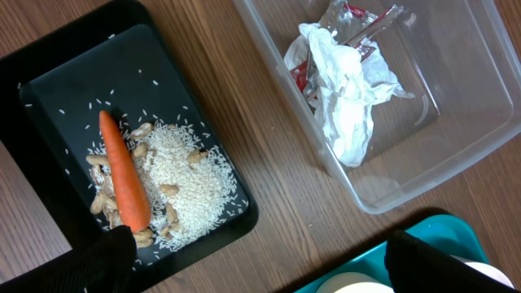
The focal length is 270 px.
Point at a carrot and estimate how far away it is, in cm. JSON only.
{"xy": [133, 203], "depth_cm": 28.0}
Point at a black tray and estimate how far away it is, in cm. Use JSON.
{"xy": [62, 72], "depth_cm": 29.0}
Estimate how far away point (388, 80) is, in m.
0.31
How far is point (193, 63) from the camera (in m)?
0.30
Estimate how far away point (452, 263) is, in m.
0.07
